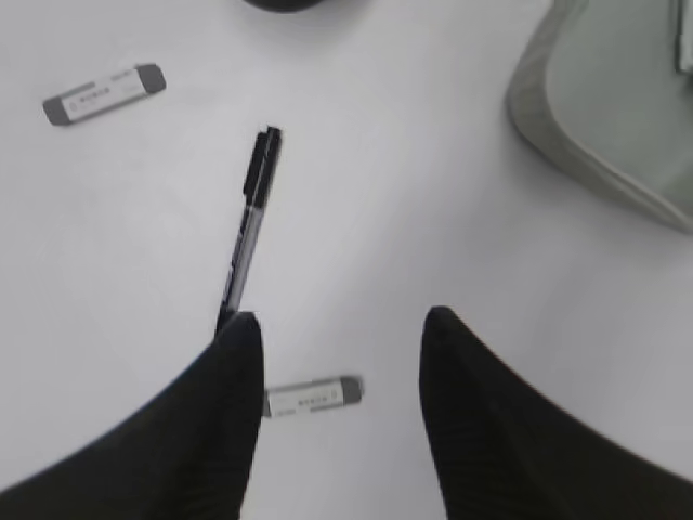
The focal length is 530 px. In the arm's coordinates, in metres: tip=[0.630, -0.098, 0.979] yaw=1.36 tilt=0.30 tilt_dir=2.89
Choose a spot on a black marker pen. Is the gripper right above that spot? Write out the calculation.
Black marker pen: pixel (247, 229)
Going straight down, the gripper lands at: (333, 240)
Offset right in the image: about -0.049 m
Offset up in the image: about 0.009 m
Image right, in the arm's axes = (cos(yaw), sin(yaw)) = (cos(1.36), sin(1.36)) = (0.209, 0.978)
Image up, in the arm's axes = (-sin(yaw), cos(yaw)) = (-0.978, 0.209)
Move = offset right * image right + offset up * image up = -0.049 * (0.209, 0.978) + 0.009 * (-0.978, 0.209) = (-0.019, -0.046) m
Goal = tip + move = (0.630, -0.098) + (-0.019, -0.046) = (0.611, -0.144) m
Length of the move = sqrt((-0.019)^2 + (-0.046)^2) = 0.050 m
Lined up (within 0.02 m)? 0.050 >= 0.02, so no
